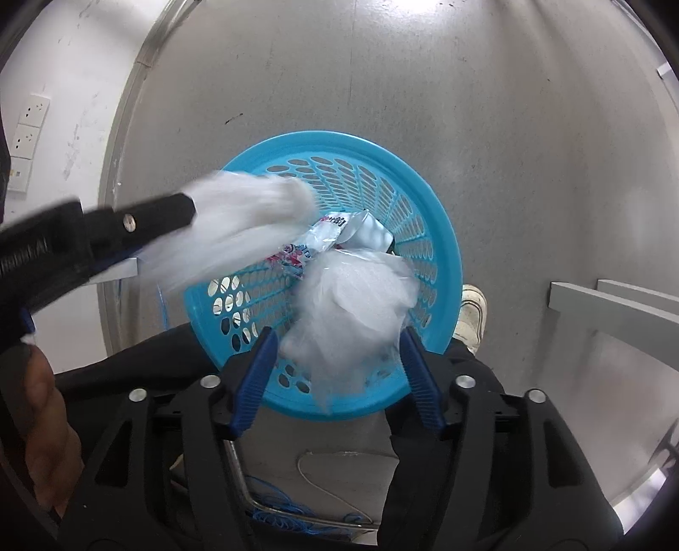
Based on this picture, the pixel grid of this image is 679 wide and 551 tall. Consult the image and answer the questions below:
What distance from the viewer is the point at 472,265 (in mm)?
409

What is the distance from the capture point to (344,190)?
12.46 inches

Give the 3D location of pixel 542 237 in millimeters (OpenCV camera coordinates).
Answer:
(386, -58, 376)

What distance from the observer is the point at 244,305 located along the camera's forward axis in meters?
0.304

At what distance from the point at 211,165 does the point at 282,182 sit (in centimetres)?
45.4

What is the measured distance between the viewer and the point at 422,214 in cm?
19.9

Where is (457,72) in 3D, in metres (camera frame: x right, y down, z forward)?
(0.244, -0.397, 0.373)

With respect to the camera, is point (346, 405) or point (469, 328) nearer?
point (346, 405)

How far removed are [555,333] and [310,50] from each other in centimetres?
79.9

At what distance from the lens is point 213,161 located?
0.485m

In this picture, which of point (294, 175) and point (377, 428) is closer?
point (294, 175)

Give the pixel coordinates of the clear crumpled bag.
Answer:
(357,304)

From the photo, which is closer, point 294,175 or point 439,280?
point 439,280

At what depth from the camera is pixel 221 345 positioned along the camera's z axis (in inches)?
9.77

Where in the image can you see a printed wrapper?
[321, 237]

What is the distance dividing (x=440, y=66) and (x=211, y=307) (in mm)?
584

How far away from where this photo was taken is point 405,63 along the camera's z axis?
0.392m

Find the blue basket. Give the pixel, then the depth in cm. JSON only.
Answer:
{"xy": [441, 237], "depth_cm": 18.8}

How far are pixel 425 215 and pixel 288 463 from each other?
65.8 centimetres

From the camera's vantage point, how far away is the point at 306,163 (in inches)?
9.41
